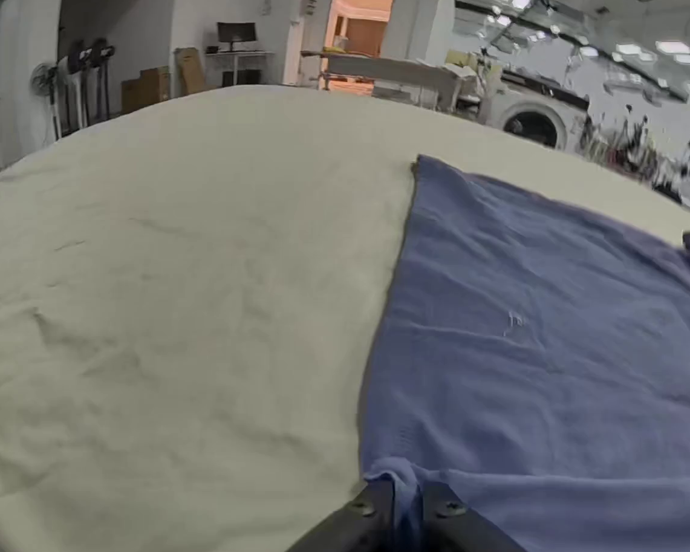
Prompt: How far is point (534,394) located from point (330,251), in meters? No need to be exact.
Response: 0.15m

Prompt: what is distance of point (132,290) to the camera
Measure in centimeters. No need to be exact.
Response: 18cm

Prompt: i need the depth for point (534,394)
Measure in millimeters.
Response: 147mm

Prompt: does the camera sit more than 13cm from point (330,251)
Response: Yes

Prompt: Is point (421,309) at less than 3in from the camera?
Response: No

